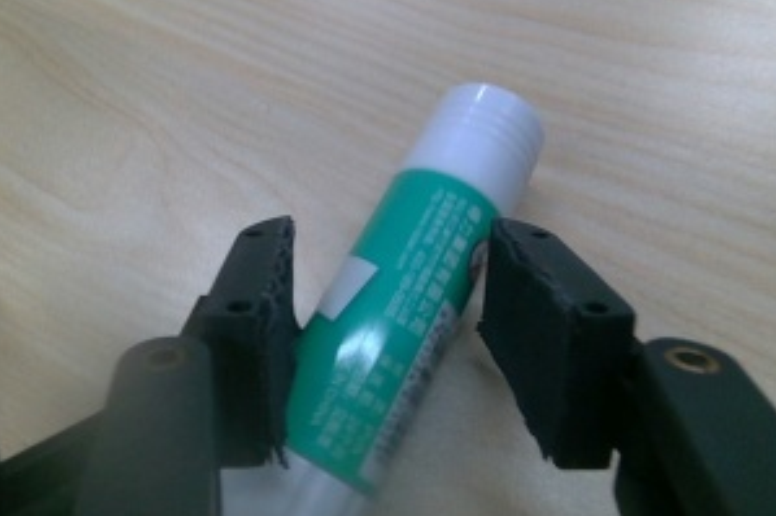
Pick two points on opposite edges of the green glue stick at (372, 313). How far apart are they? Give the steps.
Real span ~ 2.0 cm
Edge pixels: (329, 292), (445, 348)
Span in the image = sqrt((445 - 329)**2 + (348 - 292)**2) = 129 px
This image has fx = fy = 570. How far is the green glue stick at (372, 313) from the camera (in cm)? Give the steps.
Distance from the camera = focal length * real span / span in the image = 570 * 2.0 / 129 = 8.8 cm
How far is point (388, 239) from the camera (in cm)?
9.0
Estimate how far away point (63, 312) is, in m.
0.128
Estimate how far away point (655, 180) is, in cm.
13.6
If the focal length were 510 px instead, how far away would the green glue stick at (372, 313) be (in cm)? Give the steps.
Distance from the camera = focal length * real span / span in the image = 510 * 2.0 / 129 = 7.9 cm
